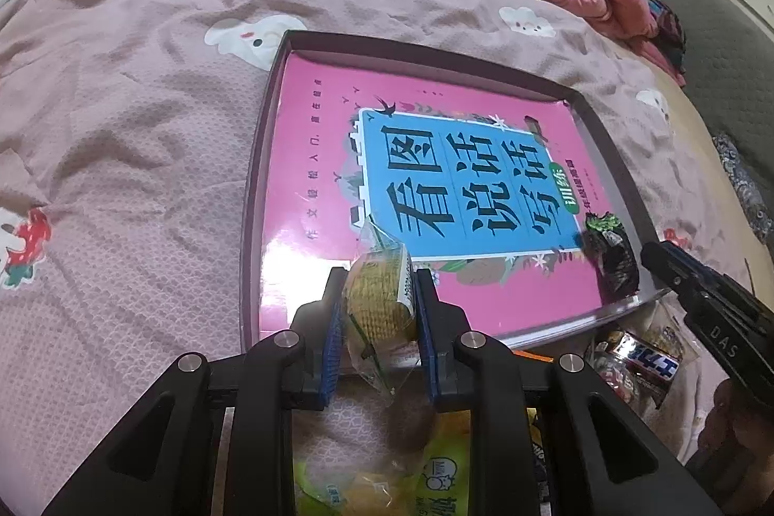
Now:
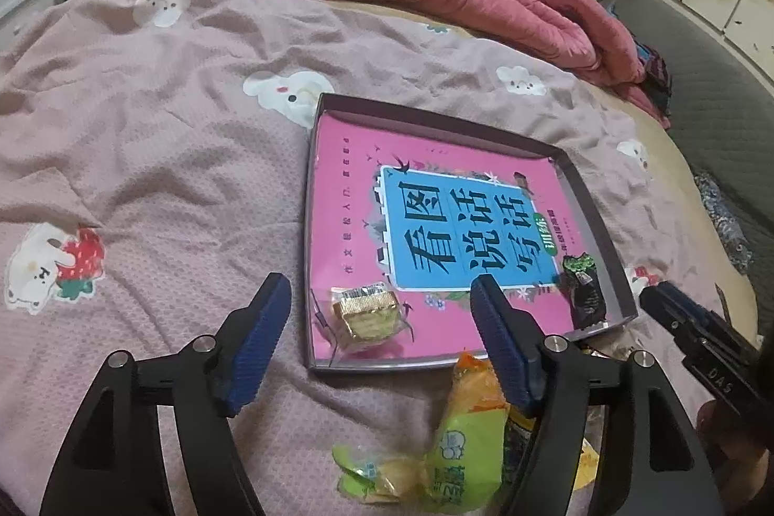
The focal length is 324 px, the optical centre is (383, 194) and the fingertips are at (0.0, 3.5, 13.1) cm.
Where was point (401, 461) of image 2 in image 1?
[369, 487]
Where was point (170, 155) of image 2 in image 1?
[112, 115]
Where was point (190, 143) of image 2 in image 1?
[135, 100]
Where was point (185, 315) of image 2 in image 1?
[110, 299]
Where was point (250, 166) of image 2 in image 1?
[201, 118]
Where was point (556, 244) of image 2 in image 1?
[577, 200]
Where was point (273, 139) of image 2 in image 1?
[227, 85]
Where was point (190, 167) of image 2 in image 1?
[133, 126]
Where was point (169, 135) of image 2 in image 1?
[118, 96]
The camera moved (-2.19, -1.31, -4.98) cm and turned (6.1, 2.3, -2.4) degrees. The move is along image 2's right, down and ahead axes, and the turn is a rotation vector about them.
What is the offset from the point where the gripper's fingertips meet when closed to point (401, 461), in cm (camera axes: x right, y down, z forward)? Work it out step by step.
In image 1: (369, 487)
Lens distortion: too large to triangulate
Depth ≈ 12.7 cm
Right of the camera ≈ 0.9 cm
Down from the camera ≈ 14.0 cm
Offset = (right, down, depth) - fingertips = (0.9, 14.0, 12.7) - (0.0, 3.5, 13.1) = (0.9, 10.5, -0.4) cm
Between the fingers? no
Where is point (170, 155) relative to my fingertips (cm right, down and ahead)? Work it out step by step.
In image 1: (112, 115)
Lens distortion: too large to triangulate
Depth ≈ 19.5 cm
Right of the camera ≈ -15.3 cm
Down from the camera ≈ -2.8 cm
Offset = (right, down, depth) - fingertips = (-15.3, -2.8, 19.5) - (0.0, 3.5, 13.1) = (-15.3, -6.3, 6.4) cm
Between the fingers? no
